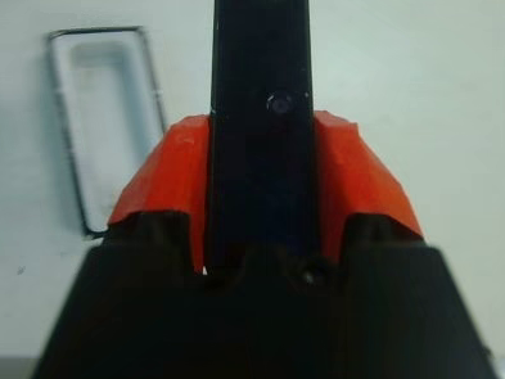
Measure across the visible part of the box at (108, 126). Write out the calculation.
Physical size ≈ 4.8 cm
Endpoints: (66, 135), (163, 115)
Size in the image = √((163 − 66)² + (135 − 115)²) = 99 px
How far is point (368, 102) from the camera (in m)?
0.276
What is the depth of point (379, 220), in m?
0.073
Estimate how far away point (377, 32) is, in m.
0.289
